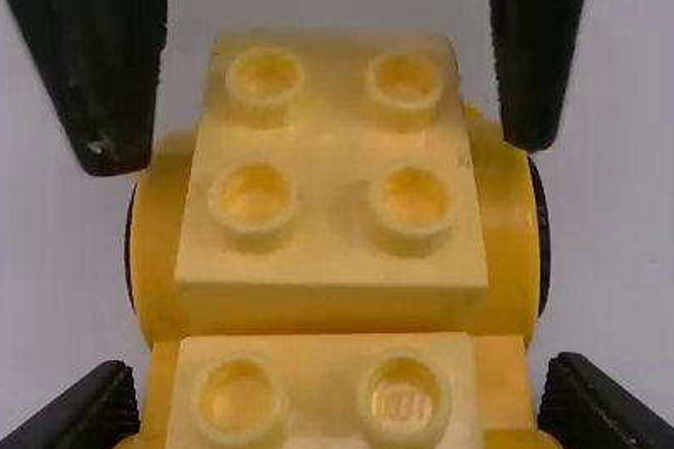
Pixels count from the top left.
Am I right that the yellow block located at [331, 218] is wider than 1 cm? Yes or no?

Yes.

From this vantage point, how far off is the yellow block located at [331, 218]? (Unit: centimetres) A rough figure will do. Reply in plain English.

7 cm from the camera.

